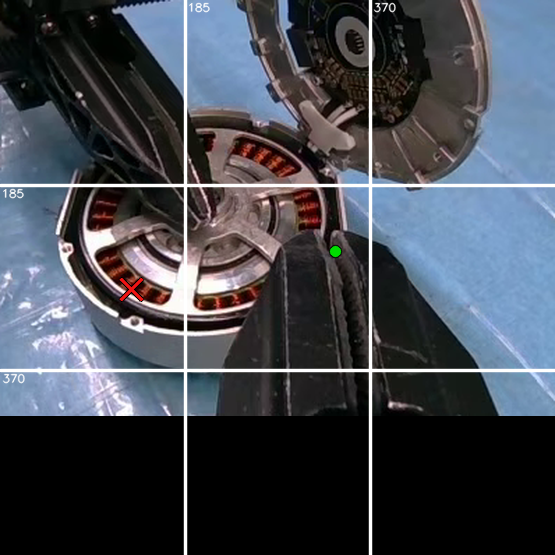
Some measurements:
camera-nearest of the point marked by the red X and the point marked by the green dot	point marked by the green dot
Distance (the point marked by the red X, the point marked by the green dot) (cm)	9.0
